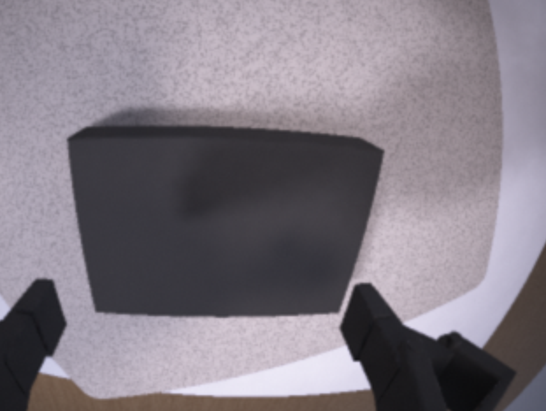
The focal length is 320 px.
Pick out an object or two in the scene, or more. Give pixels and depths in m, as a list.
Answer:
- box (220, 218): 0.141 m

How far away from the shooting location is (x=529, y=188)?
0.720ft

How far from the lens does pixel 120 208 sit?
129 mm

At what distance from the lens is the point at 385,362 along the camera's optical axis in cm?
7.7

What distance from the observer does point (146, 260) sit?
0.467 ft

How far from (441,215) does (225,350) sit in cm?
18.0

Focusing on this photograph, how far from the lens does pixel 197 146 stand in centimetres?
12.6

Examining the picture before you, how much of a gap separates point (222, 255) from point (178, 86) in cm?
8.2

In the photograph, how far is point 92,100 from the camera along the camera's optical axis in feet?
0.429

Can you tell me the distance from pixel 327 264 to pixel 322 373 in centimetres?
14.6

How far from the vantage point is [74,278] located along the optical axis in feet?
0.549

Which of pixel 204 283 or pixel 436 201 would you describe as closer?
pixel 204 283

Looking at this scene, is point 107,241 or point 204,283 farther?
point 204,283

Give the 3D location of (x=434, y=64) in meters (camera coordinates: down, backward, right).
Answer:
(-0.080, -0.159, 0.096)

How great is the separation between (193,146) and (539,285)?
8.807ft

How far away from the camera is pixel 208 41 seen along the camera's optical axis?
13.3 cm

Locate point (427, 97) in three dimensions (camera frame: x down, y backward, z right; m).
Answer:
(-0.061, -0.167, 0.092)

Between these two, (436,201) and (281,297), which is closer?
(281,297)
